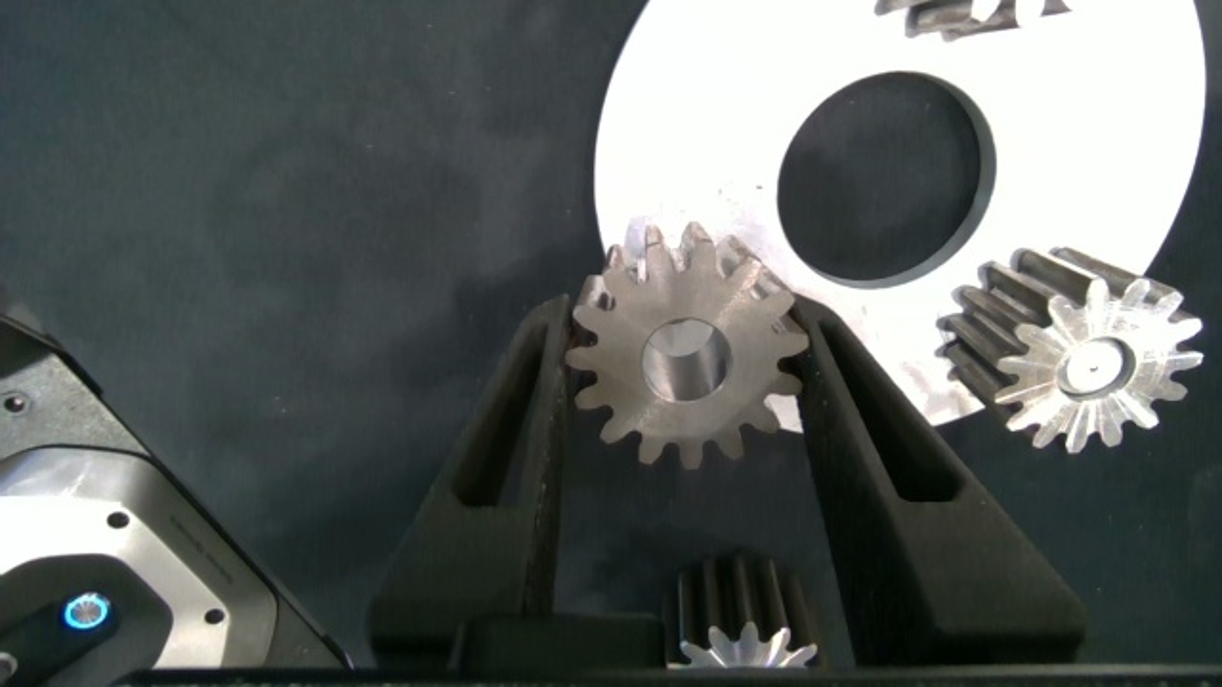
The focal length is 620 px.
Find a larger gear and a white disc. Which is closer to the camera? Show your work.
Larger gear: pixel (680, 308), depth: about 10.5 cm
White disc: pixel (1079, 86), depth: about 13.3 cm
Compare the depths: 10.5 < 13.3
Closer to the camera: larger gear
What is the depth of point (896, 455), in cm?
8.8
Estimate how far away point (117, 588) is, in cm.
26.7
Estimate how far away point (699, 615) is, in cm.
18.5
